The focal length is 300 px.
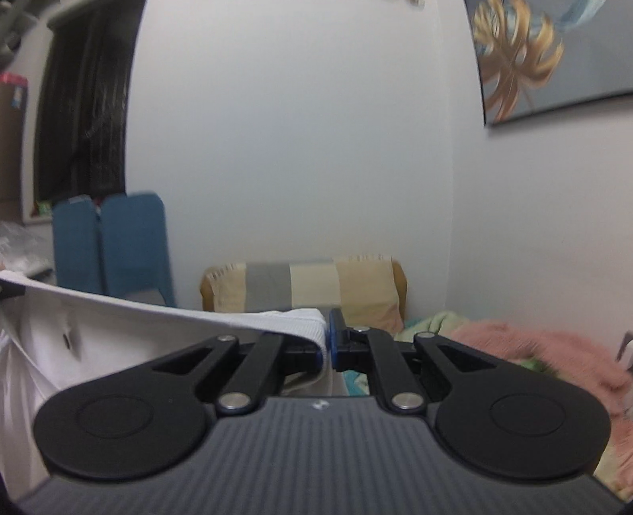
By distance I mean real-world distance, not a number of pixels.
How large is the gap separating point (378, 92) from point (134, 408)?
4.542 feet

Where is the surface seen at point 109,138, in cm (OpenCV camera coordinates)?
(-111.8, -62.3, 120.5)

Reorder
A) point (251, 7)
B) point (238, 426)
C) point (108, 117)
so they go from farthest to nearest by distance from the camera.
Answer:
1. point (108, 117)
2. point (251, 7)
3. point (238, 426)

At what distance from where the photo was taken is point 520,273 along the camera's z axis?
0.811m

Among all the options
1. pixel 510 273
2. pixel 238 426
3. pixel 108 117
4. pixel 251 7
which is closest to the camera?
pixel 238 426

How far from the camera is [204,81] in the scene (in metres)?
1.115

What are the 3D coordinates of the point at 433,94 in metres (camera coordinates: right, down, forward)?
(0.550, -0.762, 1.160)

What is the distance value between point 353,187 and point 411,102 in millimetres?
493

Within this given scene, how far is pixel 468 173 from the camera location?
43.63 inches

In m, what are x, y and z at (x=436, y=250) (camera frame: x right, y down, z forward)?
(0.562, -0.028, 1.316)

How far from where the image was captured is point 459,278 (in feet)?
4.091

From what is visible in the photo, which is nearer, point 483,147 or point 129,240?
point 483,147

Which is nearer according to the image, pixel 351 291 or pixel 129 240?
pixel 351 291

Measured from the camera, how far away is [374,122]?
118.9 cm

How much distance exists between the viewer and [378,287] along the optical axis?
3.625ft

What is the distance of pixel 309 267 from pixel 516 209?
30.82 inches

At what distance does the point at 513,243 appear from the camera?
852mm

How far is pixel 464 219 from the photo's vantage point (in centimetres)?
118.1

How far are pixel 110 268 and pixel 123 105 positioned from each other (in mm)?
851

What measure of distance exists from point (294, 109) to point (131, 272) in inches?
42.12

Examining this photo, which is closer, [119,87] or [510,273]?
[510,273]

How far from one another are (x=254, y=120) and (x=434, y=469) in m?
1.327

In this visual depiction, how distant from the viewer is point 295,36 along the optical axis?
108.1 cm
